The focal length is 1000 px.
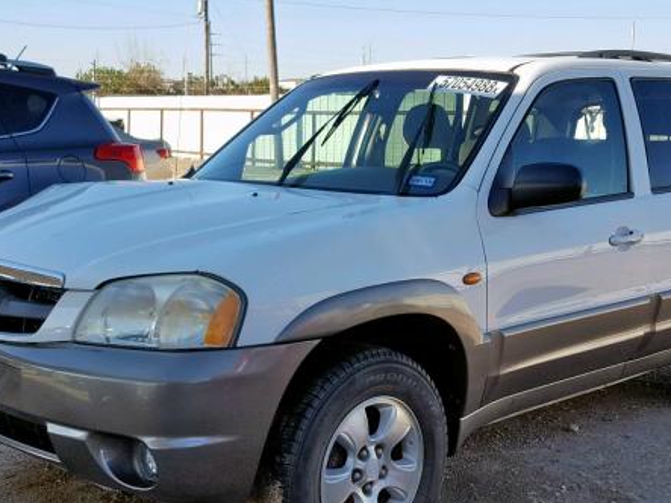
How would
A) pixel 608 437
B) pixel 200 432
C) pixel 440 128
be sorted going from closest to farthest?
pixel 200 432
pixel 440 128
pixel 608 437

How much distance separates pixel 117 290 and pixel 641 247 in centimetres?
240

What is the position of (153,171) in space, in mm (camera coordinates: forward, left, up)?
(15802, 2858, 1250)

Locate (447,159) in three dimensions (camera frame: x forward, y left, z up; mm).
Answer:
(3832, -430, 351)

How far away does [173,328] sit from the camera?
2938 mm

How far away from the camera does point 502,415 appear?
3983 millimetres

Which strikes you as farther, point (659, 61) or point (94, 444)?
point (659, 61)

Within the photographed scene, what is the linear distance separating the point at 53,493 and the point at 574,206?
94.3 inches

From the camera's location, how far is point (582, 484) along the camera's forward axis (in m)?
4.25

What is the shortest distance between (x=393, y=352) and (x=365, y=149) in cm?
109

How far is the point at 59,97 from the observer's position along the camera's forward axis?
243 inches

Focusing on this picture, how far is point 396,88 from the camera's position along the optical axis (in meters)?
4.34

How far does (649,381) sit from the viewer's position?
6013 mm

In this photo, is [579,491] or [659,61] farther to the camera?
[659,61]

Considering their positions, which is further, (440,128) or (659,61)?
(659,61)

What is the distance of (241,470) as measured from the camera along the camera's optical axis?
297 centimetres

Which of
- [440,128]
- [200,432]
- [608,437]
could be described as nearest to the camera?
[200,432]

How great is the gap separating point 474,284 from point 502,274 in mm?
159

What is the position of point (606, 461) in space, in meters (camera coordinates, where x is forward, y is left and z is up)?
(4.55, -1.24, -0.96)

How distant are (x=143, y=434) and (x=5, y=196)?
3257 millimetres

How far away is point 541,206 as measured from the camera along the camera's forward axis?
3.88 metres

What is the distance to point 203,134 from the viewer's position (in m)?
30.4

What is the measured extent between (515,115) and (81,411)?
2031 mm
